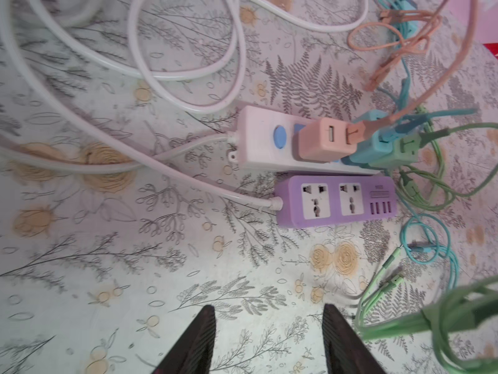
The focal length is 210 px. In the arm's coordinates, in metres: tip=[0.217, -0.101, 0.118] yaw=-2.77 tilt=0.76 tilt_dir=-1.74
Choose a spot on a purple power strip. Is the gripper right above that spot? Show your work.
Purple power strip: at (323, 200)
Where the gripper would land: (214, 275)
Gap right in the picture: about 0.102 m
Gap up in the picture: about 0.066 m
Picture right, in the arm's axes = (cos(yaw), sin(yaw)) = (cos(-2.77), sin(-2.77)) = (-0.932, -0.363)
Picture up, in the arm's axes = (-sin(yaw), cos(yaw)) = (0.363, -0.932)
Move = gap right * picture right + gap up * picture up = 0.102 * (-0.932, -0.363) + 0.066 * (0.363, -0.932) = (-0.071, -0.099) m
Target = tip + move = (0.217, -0.101) + (-0.071, -0.099) = (0.146, -0.200) m
Length of the move = sqrt((-0.071)^2 + (-0.099)^2) = 0.122 m
Lined up (within 0.02 m)? 0.122 >= 0.02, so no
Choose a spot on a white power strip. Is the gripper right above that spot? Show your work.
White power strip: at (257, 153)
Where the gripper would land: (214, 275)
Gap right in the picture: about 0.027 m
Gap up in the picture: about 0.102 m
Picture right, in the arm's axes = (cos(yaw), sin(yaw)) = (cos(-2.77), sin(-2.77)) = (-0.932, -0.363)
Picture up, in the arm's axes = (-sin(yaw), cos(yaw)) = (0.363, -0.932)
Move = gap right * picture right + gap up * picture up = 0.027 * (-0.932, -0.363) + 0.102 * (0.363, -0.932) = (0.012, -0.105) m
Target = tip + move = (0.217, -0.101) + (0.012, -0.105) = (0.229, -0.206) m
Length of the move = sqrt(0.012^2 + (-0.105)^2) = 0.106 m
Lined up (within 0.02 m)? 0.106 >= 0.02, so no
